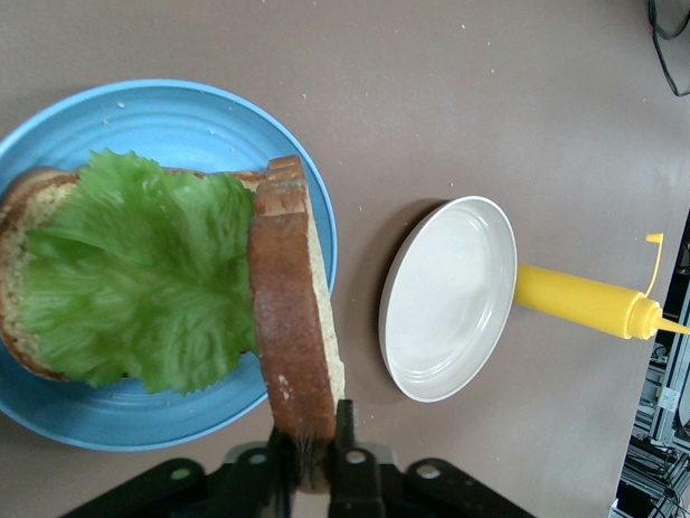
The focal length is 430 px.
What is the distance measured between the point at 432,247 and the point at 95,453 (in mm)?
302

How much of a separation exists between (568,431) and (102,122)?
0.89 meters

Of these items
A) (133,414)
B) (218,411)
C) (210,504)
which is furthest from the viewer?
(218,411)

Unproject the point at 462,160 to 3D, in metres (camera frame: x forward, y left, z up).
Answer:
(0.417, -0.113, 0.095)

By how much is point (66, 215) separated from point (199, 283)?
0.206 ft

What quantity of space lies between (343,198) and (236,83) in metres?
0.11

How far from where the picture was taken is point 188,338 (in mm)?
209

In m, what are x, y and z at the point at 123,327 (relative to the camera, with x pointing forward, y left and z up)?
(0.207, 0.106, -0.033)

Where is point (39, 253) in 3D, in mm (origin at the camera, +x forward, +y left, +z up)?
(188, 134, 2)

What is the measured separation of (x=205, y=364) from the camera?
0.21 m

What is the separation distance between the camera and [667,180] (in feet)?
2.87

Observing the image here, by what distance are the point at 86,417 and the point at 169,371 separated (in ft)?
0.20

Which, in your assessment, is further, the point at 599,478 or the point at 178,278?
the point at 599,478

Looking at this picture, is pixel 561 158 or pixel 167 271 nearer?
pixel 167 271

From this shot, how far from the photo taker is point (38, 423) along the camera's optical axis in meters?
0.21

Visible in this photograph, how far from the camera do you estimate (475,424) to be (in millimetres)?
553

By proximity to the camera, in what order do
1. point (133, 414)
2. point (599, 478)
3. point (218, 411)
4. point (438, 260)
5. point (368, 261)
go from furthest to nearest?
1. point (599, 478)
2. point (438, 260)
3. point (368, 261)
4. point (218, 411)
5. point (133, 414)

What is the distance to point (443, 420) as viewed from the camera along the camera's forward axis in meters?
0.50

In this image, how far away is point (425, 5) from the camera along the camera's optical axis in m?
0.34

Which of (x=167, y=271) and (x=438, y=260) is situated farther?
(x=438, y=260)

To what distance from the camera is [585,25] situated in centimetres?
51.7

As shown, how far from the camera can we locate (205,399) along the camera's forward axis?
0.897 ft

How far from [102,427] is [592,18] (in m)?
0.65
